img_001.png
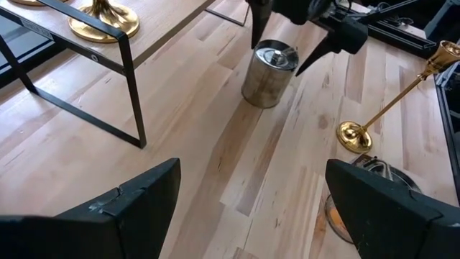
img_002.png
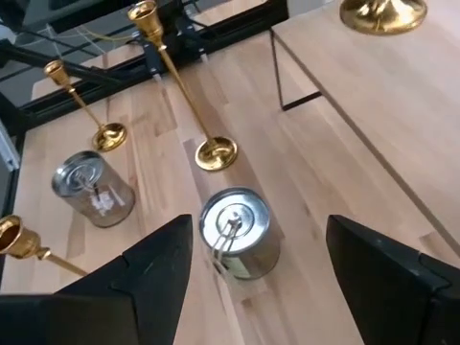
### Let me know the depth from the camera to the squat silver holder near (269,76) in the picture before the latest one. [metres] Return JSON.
{"answer_m": 0.370}

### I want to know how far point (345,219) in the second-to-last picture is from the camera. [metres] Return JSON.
{"answer_m": 0.089}

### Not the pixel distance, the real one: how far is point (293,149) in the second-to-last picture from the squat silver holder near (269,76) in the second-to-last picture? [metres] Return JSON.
{"answer_m": 0.128}

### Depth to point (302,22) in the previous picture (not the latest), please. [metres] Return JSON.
{"answer_m": 0.274}

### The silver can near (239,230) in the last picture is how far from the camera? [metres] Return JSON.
{"answer_m": 0.311}

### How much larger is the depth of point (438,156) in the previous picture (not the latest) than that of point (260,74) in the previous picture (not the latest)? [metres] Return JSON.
{"answer_m": 0.067}

